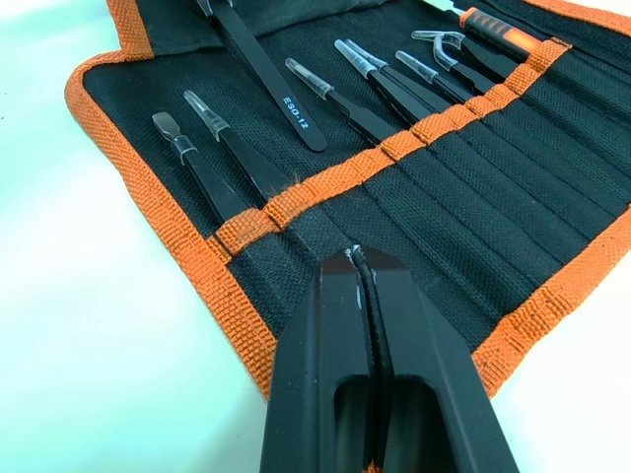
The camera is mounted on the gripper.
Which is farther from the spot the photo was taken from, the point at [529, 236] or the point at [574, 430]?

the point at [529, 236]

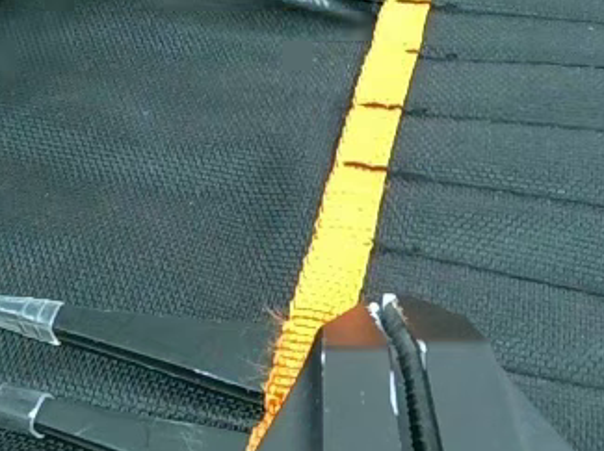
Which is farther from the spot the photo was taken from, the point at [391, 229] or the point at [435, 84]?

the point at [435, 84]

